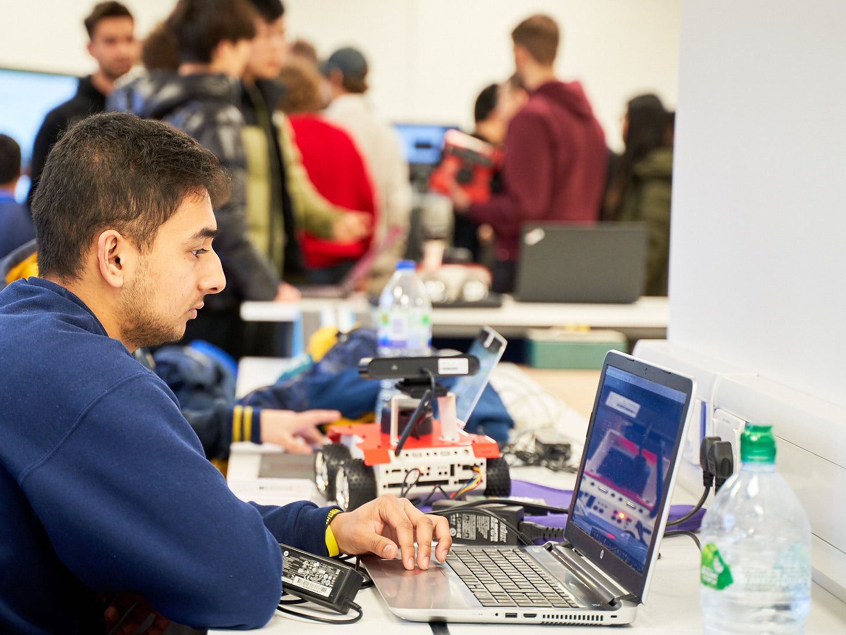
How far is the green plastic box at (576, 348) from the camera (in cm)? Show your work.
Edges: (526, 347), (626, 349)
True size ≈ 31.7 cm
Size in pixels = √((626 − 526)² + (349 − 347)²) = 100 px
Focal length ≈ 900 px
Depth = focal length × true size / size in pixels = 900 × 31.7 / 100 = 285.3 cm
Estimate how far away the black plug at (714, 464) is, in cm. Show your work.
Edges: (716, 436), (716, 492)
True size ≈ 7.0 cm
Size in pixels = 492 − 436 = 56 px
Depth = focal length × true size / size in pixels = 900 × 7.0 / 56 = 112.5 cm
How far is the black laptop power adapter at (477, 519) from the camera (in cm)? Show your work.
Edges: (431, 512), (521, 519)
True size ≈ 13.5 cm
Size in pixels = √((521 − 431)² + (519 − 512)²) = 90 px
Depth = focal length × true size / size in pixels = 900 × 13.5 / 90 = 135.0 cm
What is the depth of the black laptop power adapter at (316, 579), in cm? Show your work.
Edges: (282, 560), (360, 589)
True size ≈ 10.5 cm
Size in pixels = √((360 − 282)² + (589 − 560)²) = 83 px
Depth = focal length × true size / size in pixels = 900 × 10.5 / 83 = 113.9 cm
